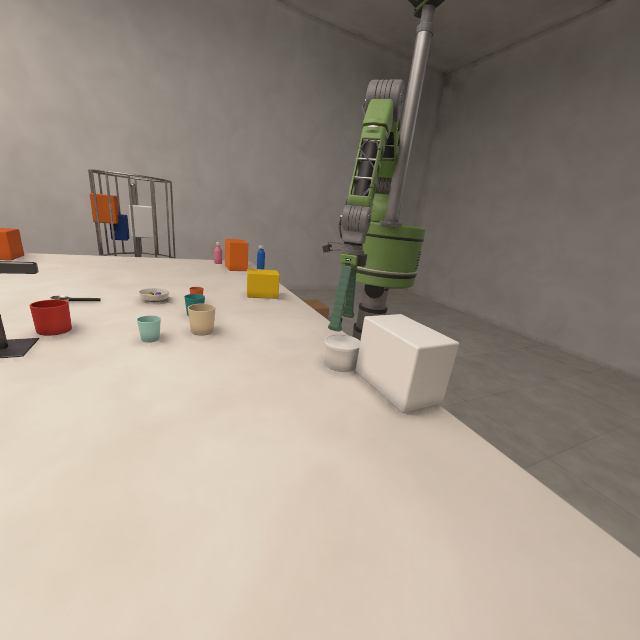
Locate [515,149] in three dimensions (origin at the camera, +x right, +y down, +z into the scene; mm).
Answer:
(2591, -2259, 3992)

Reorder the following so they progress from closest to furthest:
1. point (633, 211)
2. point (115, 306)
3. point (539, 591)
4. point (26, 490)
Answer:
point (539, 591) → point (26, 490) → point (115, 306) → point (633, 211)

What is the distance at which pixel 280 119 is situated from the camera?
4.100 m

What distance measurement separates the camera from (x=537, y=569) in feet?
1.396

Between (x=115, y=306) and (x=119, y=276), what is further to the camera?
(x=119, y=276)

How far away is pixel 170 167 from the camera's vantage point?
3761 mm

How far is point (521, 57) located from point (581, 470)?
15.978 feet

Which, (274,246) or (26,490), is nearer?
(26,490)

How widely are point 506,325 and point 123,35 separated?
5713 mm

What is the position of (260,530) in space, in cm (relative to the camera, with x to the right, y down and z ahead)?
(-8.6, 30.4, 43.5)

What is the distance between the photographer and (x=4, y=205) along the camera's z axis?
3251mm

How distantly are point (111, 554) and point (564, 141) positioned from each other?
499.9 cm

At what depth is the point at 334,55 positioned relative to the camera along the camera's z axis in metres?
4.114

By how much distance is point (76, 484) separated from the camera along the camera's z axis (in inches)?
18.53

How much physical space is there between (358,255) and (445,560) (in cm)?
72.1

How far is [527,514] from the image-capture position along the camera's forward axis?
1.669 feet

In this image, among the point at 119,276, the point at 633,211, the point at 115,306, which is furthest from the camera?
the point at 633,211

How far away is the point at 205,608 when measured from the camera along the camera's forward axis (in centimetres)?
34.5

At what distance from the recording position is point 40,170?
10.750 ft

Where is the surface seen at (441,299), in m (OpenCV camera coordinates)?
(2.101, -0.354, 5.209)

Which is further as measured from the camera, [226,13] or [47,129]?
[226,13]

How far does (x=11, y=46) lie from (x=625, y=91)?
6044 mm

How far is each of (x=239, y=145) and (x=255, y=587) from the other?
4.598m
